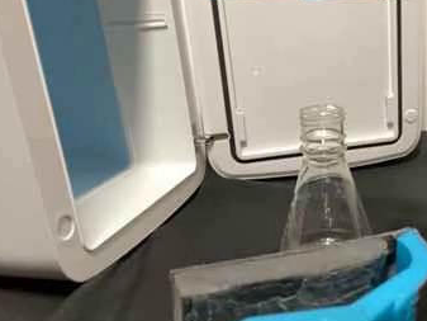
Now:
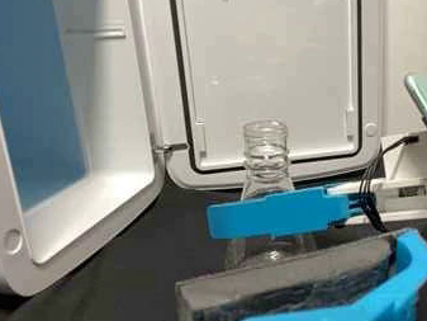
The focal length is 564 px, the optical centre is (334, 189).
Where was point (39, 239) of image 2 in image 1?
[90, 226]
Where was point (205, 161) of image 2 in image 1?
[246, 151]
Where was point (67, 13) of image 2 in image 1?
[110, 5]
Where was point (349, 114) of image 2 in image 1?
[388, 101]
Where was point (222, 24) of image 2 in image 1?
[261, 12]
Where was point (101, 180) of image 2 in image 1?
[145, 170]
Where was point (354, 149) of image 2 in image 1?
[394, 136]
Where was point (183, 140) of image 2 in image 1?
[223, 129]
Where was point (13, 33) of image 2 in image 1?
[59, 25]
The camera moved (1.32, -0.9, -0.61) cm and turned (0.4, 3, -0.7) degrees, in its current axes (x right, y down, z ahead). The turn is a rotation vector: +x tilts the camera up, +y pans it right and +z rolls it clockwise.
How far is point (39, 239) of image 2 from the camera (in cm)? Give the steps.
Match in image 1: (90, 226)
Lens distortion: too large to triangulate
Depth by eye ≈ 48.7 cm
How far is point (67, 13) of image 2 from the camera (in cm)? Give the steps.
Match in image 1: (110, 5)
Lens distortion: too large to triangulate
Depth by eye ≈ 57.6 cm
